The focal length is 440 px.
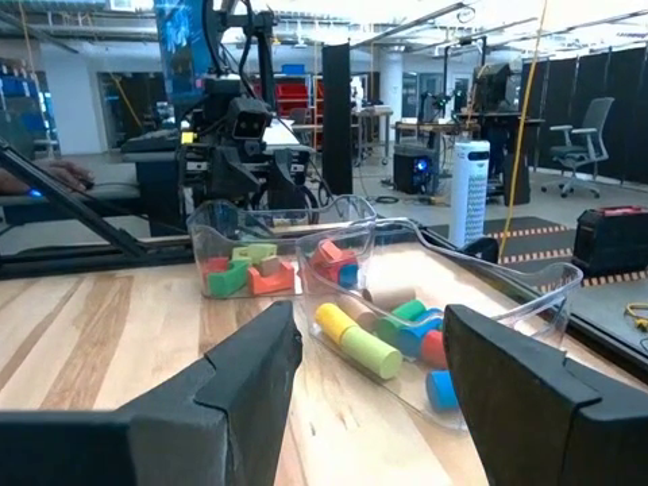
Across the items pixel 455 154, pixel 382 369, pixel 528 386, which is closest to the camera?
pixel 528 386

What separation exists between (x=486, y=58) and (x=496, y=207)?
2.061 metres

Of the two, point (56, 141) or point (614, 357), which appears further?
point (56, 141)

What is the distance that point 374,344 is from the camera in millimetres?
419

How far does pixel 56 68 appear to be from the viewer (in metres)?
4.350

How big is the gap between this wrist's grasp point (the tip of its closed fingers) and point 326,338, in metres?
0.386

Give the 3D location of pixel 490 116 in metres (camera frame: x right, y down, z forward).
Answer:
(1.702, -1.287, 4.438)

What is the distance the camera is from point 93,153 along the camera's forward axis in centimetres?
462.7

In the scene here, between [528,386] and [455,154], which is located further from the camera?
[455,154]

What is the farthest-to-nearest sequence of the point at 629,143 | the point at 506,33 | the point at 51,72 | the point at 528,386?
the point at 506,33 → the point at 629,143 → the point at 51,72 → the point at 528,386

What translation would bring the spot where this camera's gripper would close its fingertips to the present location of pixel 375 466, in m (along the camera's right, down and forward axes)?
(0.025, 0.142, 0.204)

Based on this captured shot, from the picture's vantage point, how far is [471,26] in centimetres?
519.9

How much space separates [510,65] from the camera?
4438mm

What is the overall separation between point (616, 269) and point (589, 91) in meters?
3.144

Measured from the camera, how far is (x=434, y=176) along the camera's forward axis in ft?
16.290

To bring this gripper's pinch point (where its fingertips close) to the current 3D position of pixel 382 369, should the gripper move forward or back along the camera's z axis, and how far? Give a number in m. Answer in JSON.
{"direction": "forward", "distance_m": 0.299}

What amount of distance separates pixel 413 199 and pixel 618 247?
2382 millimetres

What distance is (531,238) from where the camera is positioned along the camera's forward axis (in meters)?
3.555

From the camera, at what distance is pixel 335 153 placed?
3.722 m

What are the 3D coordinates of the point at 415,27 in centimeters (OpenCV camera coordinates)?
(107.5, -253.6, 513.8)

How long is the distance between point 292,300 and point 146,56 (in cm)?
477.8

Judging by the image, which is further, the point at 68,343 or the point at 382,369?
the point at 68,343

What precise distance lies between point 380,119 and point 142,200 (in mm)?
4614

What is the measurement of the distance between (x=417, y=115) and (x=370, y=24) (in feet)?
3.850

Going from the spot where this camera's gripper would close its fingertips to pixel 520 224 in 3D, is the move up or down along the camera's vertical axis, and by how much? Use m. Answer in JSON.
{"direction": "up", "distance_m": 0.185}

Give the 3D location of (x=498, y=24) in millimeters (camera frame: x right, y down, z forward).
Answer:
(2093, -2609, 5188)

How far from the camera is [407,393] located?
39.2 centimetres
